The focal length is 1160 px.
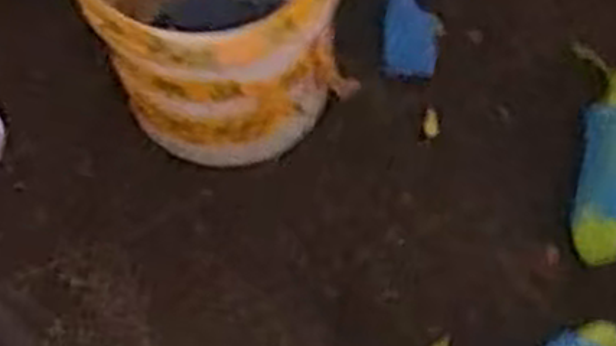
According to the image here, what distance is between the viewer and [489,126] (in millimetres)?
1264

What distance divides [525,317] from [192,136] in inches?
14.95

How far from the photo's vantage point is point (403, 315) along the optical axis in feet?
3.798

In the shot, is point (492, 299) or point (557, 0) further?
point (557, 0)

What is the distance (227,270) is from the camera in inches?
46.42

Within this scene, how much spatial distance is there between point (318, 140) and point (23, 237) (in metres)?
0.319

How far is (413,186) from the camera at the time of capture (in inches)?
48.57

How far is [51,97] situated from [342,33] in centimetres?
32.4

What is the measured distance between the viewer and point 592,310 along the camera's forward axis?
3.774 feet

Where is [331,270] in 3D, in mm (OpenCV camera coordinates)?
(24, 100, 1182)

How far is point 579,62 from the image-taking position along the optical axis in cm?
129.2

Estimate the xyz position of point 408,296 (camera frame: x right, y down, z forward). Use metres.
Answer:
(0.102, 0.125, 1.167)

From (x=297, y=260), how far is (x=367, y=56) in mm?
258

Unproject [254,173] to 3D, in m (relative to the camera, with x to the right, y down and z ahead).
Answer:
(-0.056, 0.001, 1.227)

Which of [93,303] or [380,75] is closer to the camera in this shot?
[93,303]

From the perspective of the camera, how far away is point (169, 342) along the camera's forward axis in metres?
1.142

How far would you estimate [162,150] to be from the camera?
3.997 ft

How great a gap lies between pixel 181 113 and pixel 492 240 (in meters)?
0.345

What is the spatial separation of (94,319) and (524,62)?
54.6cm

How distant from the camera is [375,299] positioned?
3.829 feet
